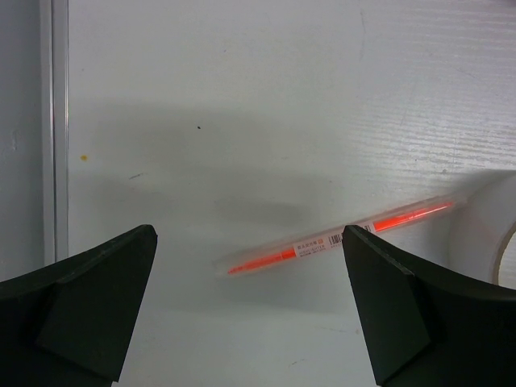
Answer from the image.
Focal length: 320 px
Q: Going 30 mm along the direction the fingers point: short of the orange pen still?
A: no
Q: Could you tell me how far to the left or right the orange pen is from the fingers?
A: 7 mm to the right
